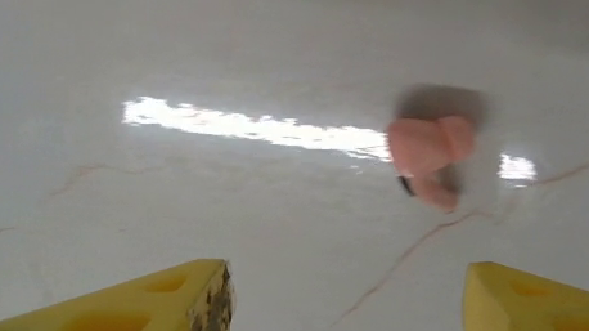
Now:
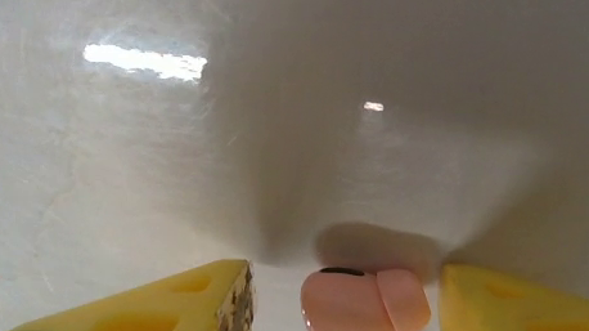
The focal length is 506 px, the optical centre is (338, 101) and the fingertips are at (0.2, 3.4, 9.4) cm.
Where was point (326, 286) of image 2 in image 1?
[404, 127]
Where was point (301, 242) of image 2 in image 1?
[383, 98]
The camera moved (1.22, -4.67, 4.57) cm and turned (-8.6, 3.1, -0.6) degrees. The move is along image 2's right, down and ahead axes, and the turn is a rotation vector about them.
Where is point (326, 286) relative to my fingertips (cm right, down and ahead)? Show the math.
Match in image 1: (404, 127)
Lens distortion: small
With the camera's turn undone = (404, 127) rotated by (8.6, -3.1, 0.6) degrees = (377, 51)
Disparity in y = 51 - 286 = -235 px
Pixels from centre = 51 - 101 = -50 px
Depth = (focal length * move down - pixels from centre * move ahead) / disparity = (506 * (-4.67) - (-50) * 4.57) / (-235) = (-2363.02 - (-228.5)) / (-235) = -2134.52 / (-235) = 9.1 cm
Right of the camera = (x - centre x) * depth / focal length = (326 - 338) * 9.1 / 506 = -0.2 cm
Down from the camera = (y - centre y) * depth / focal length = (286 - 101) * 9.1 / 506 = 3.3 cm
Offset = (right, down, depth) - fingertips = (-0.2, 3.3, 9.1) - (0.2, 3.4, 9.4) = (-0.4, -0.1, -0.3) cm
Is that point where the fingertips would close? yes
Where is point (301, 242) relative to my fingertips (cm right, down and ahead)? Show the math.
Match in image 1: (383, 98)
Lens distortion: small
With the camera's turn undone = (383, 98) rotated by (8.6, -3.1, 0.6) degrees = (356, 22)
Disparity in y = 22 - 242 = -220 px
Pixels from centre = 22 - 101 = -79 px
Depth = (focal length * move down - pixels from centre * move ahead) / disparity = (506 * (-4.67) - (-79) * 4.57) / (-220) = (-2363.02 - (-361.03)) / (-220) = -2001.99 / (-220) = 9.1 cm
Right of the camera = (x - centre x) * depth / focal length = (301 - 338) * 9.1 / 506 = -0.7 cm
Down from the camera = (y - centre y) * depth / focal length = (242 - 101) * 9.1 / 506 = 2.5 cm
Offset = (right, down, depth) - fingertips = (-0.7, 2.5, 9.1) - (0.2, 3.4, 9.4) = (-0.9, -0.9, -0.3) cm
Is that point where the fingertips would close? yes
